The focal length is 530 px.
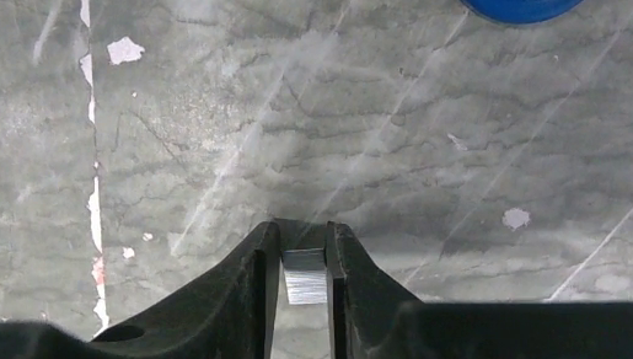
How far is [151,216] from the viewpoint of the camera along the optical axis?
5.97 inches

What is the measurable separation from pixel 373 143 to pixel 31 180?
0.094 metres

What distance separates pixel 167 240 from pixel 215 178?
0.026 meters

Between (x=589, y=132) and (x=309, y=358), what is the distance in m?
0.110

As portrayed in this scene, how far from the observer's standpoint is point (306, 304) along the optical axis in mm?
165

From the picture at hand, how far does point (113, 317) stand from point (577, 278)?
5.65 inches

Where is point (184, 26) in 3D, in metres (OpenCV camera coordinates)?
(-0.031, -0.036, 0.126)

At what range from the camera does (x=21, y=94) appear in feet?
0.443

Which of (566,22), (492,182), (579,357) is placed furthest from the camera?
(492,182)

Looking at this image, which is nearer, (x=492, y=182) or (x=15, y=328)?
(x=15, y=328)

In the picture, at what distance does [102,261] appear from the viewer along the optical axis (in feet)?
0.524

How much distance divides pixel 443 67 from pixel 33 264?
0.431ft

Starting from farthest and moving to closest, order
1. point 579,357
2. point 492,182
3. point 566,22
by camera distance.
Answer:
point 492,182 → point 566,22 → point 579,357

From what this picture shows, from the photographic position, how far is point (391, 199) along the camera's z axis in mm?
147

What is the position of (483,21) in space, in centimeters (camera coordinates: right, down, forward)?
(3.9, -3.7, 12.4)

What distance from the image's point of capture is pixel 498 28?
4.89 inches

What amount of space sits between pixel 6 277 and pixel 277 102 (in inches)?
4.02

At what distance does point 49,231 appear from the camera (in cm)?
15.5

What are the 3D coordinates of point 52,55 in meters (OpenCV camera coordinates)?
(-0.065, -0.030, 0.130)

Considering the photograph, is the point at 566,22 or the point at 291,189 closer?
the point at 566,22

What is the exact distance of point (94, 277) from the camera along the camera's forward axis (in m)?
0.163

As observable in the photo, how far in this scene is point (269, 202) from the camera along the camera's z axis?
0.488 ft

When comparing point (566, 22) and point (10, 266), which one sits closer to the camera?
point (566, 22)
